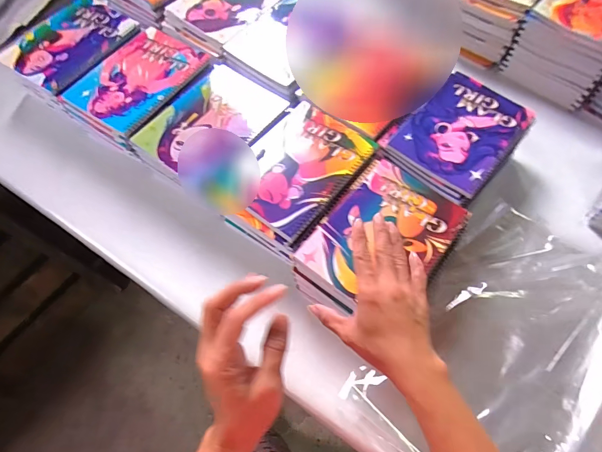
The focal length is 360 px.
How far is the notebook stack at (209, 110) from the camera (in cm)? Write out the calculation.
Endpoints: (130, 141), (288, 104)
Real size ≈ 25.7 cm
Size in the image = sqrt((288 - 130)^2 + (141 - 104)^2) = 162 px
Distance from the camera = focal length * real size / size in the image = 360 * 25.7 / 162 = 57.1 cm
